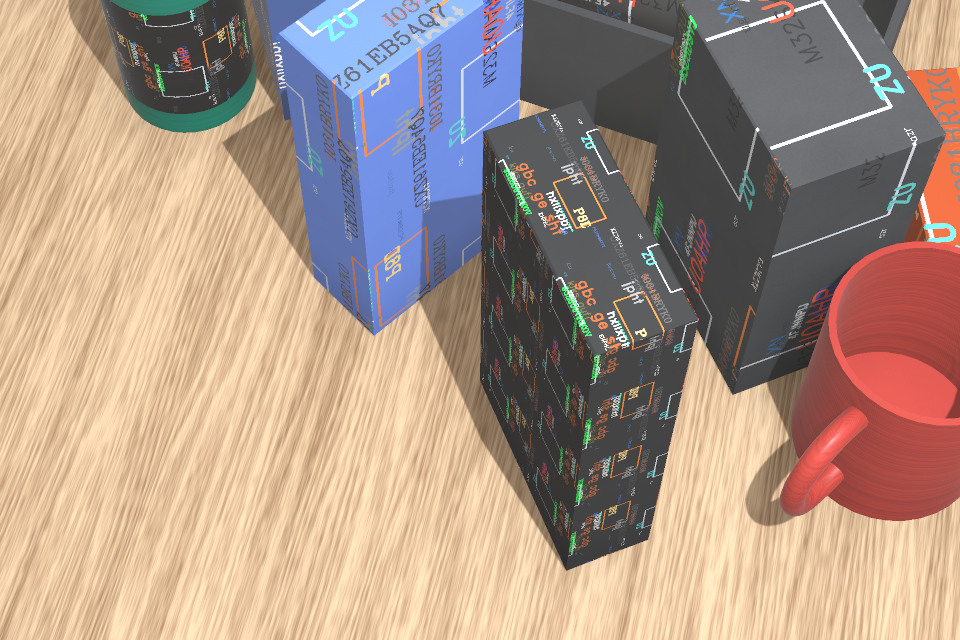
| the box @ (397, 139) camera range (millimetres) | 678 |
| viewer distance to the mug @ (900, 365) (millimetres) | 776 |
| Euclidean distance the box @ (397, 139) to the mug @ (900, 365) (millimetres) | 252 |
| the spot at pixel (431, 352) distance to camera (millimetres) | 782 |
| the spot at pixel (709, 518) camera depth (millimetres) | 744 |
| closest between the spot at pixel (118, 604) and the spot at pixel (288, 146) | spot at pixel (118, 604) |
